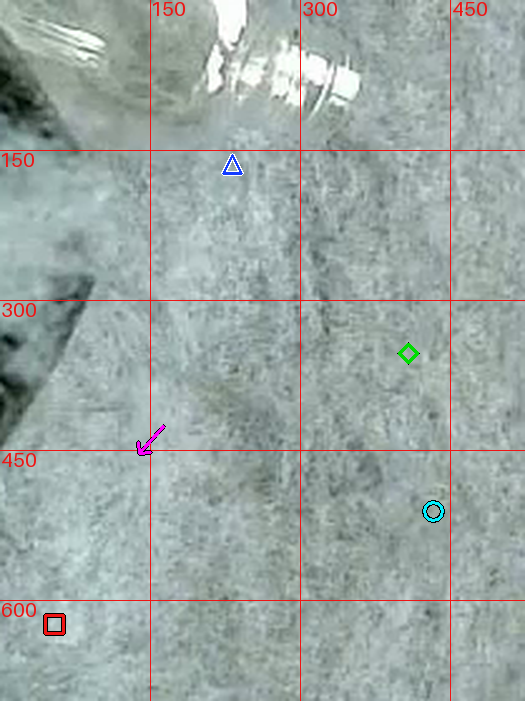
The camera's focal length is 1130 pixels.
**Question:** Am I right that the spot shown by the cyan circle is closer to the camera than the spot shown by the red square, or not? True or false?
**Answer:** False

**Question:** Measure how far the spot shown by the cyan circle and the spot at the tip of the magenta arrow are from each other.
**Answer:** 7 centimetres

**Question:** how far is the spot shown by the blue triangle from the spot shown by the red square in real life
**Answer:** 8 centimetres

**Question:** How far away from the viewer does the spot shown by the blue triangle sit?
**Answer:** 20 centimetres

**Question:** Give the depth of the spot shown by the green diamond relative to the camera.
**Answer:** 22 centimetres

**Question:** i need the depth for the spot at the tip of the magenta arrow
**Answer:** 19 centimetres

